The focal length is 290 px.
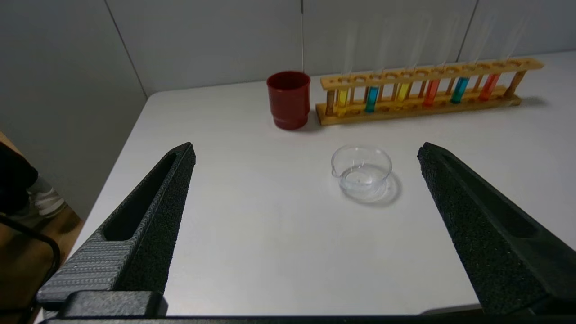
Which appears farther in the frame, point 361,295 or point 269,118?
point 269,118

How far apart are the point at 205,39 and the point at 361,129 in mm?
410

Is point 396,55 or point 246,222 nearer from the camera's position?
point 246,222

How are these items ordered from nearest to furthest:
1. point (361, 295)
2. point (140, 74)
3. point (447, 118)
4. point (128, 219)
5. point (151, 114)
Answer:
point (128, 219)
point (361, 295)
point (447, 118)
point (151, 114)
point (140, 74)

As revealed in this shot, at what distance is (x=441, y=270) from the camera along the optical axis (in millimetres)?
336

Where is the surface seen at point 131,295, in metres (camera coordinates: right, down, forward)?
(-0.033, 0.029, 0.061)

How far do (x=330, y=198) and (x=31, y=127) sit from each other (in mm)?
864

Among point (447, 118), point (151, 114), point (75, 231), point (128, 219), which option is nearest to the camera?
point (128, 219)

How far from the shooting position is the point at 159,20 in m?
0.630

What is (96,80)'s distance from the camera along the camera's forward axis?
715 mm

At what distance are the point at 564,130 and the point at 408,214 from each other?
355 mm

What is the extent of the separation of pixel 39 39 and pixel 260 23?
49.4 cm

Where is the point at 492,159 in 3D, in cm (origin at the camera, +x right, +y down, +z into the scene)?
(33.2, 0.0, 46.0)

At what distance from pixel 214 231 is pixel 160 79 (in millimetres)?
488

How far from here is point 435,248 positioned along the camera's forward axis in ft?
1.171

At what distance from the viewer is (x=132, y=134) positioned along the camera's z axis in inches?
23.32

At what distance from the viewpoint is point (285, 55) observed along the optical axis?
69.7 centimetres

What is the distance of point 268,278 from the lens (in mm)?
345

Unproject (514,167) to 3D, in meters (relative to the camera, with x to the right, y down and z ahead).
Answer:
(0.356, 0.011, 0.446)

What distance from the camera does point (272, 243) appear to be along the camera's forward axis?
0.379 metres

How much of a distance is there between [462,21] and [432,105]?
0.267m

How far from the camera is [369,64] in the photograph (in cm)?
72.3
